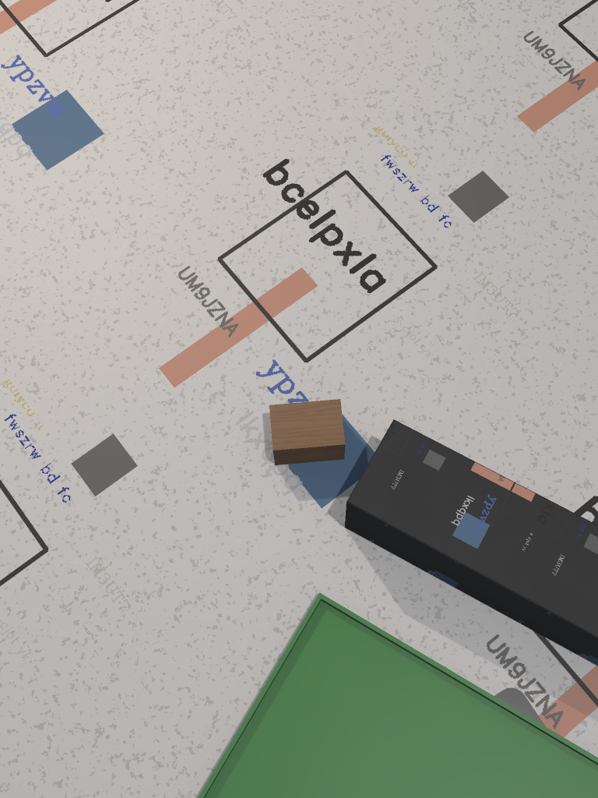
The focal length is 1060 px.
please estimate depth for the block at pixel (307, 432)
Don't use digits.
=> twenty-nine inches
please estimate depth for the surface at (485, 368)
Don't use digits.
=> thirty-one inches
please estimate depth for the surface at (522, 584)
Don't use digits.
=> twenty-six inches
